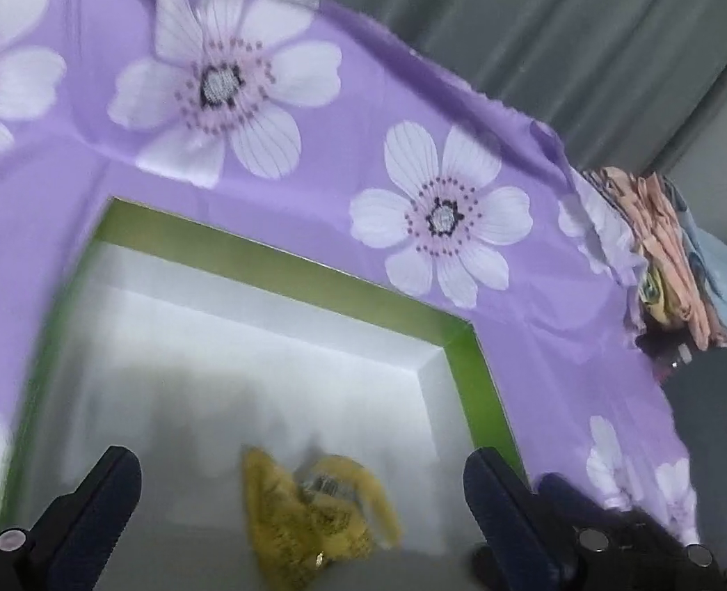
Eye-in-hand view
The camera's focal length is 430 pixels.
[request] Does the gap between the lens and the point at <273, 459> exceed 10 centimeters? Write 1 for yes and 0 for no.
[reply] 1
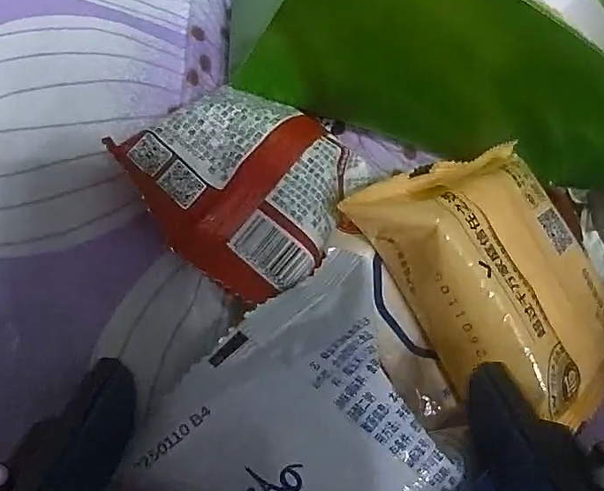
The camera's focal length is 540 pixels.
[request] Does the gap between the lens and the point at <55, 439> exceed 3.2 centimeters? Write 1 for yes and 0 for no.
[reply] 1
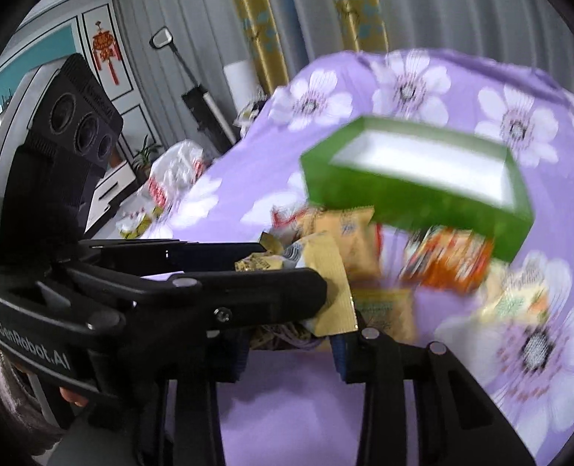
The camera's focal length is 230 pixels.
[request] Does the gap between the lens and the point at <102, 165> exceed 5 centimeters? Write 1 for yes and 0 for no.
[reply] 1
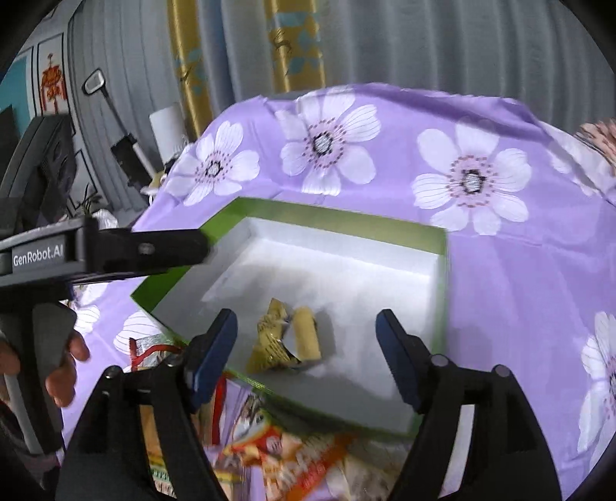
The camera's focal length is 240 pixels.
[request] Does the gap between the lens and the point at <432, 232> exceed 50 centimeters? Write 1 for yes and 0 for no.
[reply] 0
